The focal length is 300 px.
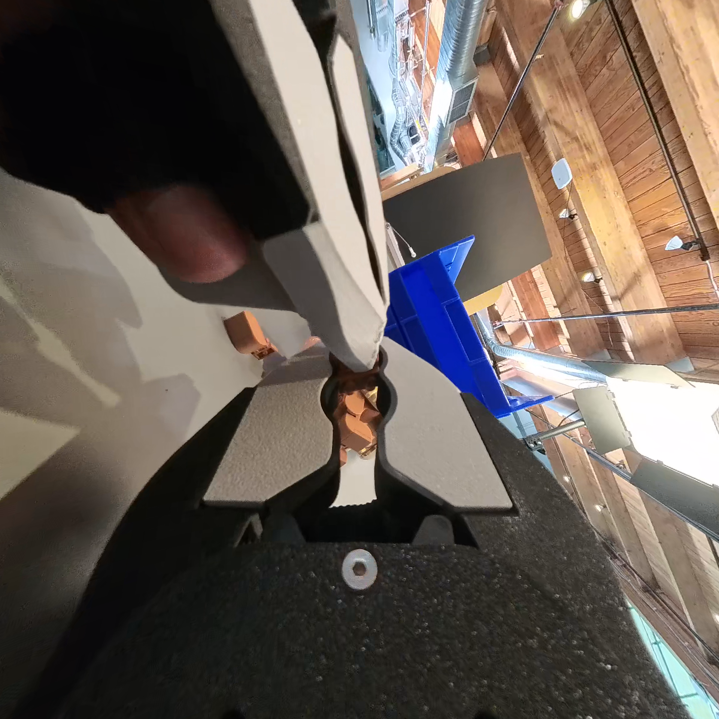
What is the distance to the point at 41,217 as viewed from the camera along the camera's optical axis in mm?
110

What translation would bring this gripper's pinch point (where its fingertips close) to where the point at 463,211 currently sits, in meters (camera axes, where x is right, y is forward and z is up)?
(0.246, 0.569, 0.343)

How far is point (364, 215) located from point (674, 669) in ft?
27.969

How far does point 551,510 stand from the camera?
6.4 cm

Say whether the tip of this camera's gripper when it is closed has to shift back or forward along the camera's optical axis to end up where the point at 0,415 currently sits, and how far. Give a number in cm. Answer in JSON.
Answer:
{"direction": "back", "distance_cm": 6.6}

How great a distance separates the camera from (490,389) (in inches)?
13.07

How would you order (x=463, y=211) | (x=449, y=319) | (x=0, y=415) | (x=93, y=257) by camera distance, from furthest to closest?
(x=463, y=211)
(x=449, y=319)
(x=93, y=257)
(x=0, y=415)

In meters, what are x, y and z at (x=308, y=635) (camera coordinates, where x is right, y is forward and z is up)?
(-0.007, 0.043, -0.039)

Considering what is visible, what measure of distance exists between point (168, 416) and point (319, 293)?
9.8cm

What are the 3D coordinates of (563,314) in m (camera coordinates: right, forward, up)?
(2.900, 4.298, 0.638)

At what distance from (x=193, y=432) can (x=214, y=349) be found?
0.055 metres

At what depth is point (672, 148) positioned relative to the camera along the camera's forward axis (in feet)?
7.896

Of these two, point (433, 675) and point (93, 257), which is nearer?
point (433, 675)

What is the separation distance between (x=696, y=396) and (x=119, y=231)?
2.612 feet

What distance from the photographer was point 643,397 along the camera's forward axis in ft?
2.095

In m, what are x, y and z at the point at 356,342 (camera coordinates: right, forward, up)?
(-0.001, 0.089, 0.005)

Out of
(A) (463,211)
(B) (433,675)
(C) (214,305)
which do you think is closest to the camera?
(B) (433,675)

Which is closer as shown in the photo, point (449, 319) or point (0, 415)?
point (0, 415)

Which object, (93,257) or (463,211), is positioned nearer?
(93,257)

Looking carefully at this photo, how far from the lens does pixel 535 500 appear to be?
0.065 m

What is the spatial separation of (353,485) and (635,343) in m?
4.044

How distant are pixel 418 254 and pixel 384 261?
2.122 feet

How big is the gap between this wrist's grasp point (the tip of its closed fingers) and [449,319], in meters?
0.228

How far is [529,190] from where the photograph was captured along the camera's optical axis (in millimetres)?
789

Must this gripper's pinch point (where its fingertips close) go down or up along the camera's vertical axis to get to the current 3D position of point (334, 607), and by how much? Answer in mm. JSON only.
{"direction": "down", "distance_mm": 46}

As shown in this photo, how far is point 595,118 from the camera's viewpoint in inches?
116.04

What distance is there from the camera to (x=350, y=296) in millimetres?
76
